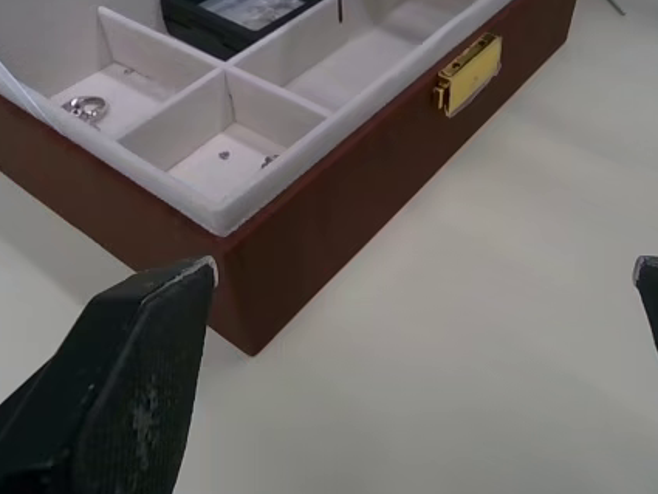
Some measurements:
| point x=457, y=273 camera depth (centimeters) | 20.4 |
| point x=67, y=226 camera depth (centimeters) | 22.9 |
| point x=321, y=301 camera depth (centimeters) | 20.1 |
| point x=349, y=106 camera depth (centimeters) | 17.4 |
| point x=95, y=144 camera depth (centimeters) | 17.3 |
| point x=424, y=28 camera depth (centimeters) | 29.3 |
